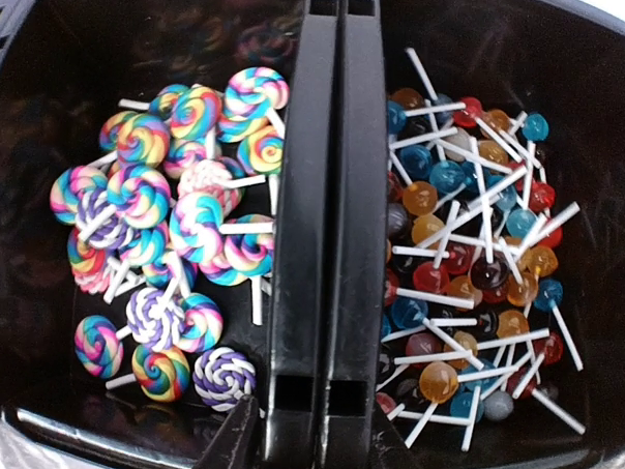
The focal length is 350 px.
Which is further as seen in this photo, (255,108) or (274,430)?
(255,108)

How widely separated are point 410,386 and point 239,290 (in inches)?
3.50

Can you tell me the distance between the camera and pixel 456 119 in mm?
165

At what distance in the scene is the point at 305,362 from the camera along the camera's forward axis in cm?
6.1

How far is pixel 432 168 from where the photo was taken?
161 mm

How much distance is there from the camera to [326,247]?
66mm

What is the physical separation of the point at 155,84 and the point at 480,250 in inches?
7.53

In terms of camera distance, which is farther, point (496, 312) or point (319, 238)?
point (496, 312)

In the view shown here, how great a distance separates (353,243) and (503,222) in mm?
129

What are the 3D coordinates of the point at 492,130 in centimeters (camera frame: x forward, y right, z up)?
(16.4, 9.4, 5.4)

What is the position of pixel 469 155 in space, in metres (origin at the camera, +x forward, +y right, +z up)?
(0.161, 0.078, 0.039)

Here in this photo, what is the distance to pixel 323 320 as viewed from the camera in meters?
0.064

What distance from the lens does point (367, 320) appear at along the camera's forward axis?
62 millimetres

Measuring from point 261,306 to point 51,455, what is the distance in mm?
140

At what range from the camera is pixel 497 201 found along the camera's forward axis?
15.9cm

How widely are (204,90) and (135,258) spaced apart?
3.52 inches

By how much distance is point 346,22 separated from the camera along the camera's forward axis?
0.247 feet

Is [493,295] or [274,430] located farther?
[493,295]

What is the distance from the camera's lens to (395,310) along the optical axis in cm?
15.0

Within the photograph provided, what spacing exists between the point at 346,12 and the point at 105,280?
15.8 cm

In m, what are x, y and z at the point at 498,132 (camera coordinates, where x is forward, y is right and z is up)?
(0.164, 0.098, 0.054)
